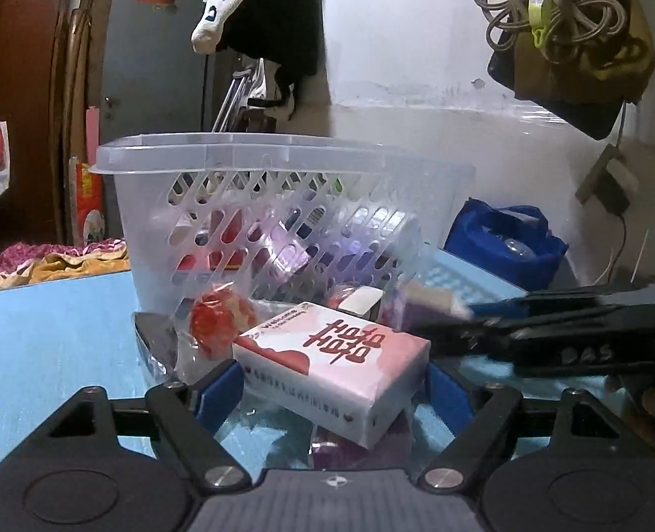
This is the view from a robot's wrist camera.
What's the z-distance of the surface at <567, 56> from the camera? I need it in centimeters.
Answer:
approx. 40.0 cm
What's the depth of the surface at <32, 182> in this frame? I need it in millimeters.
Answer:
approx. 1621 mm
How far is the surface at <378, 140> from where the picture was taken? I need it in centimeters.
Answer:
approx. 109.2 cm
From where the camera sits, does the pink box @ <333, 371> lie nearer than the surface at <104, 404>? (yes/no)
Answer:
no
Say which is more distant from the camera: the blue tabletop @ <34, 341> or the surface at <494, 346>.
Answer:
the blue tabletop @ <34, 341>
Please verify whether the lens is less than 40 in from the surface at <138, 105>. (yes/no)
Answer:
no
